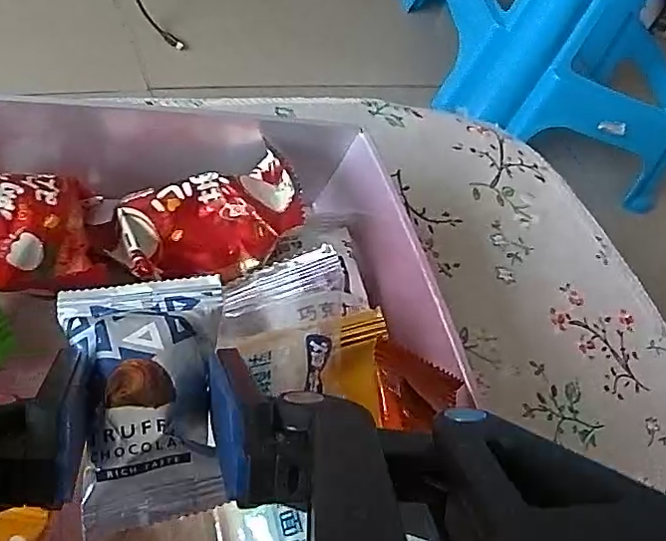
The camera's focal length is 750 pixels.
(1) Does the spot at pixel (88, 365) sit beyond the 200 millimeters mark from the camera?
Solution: no
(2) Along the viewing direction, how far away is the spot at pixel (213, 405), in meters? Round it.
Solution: 0.14 meters or so.
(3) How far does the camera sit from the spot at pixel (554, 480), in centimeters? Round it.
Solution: I'd estimate 9 centimeters.
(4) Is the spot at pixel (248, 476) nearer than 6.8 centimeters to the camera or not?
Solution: no
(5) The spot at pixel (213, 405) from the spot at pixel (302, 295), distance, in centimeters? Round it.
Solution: I get 6 centimeters.
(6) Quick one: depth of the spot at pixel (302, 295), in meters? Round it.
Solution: 0.19 meters, roughly.
